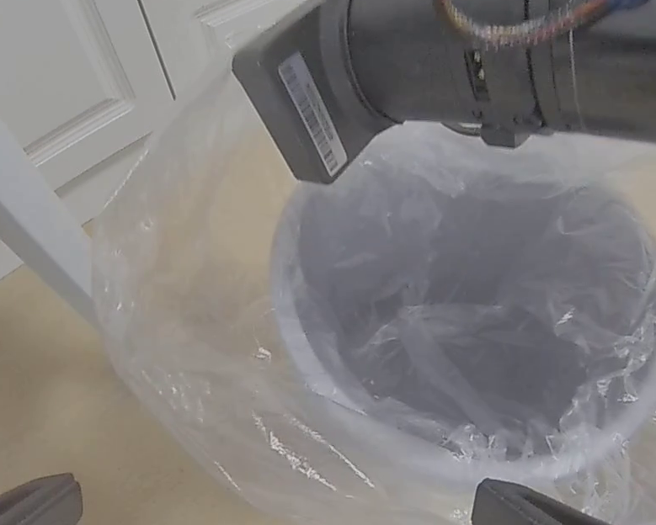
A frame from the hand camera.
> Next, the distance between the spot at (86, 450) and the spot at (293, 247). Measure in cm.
35.0
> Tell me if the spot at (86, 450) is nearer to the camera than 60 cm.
yes
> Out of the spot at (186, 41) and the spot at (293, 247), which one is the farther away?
spot at (186, 41)
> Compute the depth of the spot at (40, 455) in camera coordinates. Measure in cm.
39.0
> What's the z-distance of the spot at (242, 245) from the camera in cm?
53.4
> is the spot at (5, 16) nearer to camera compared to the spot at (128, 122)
yes
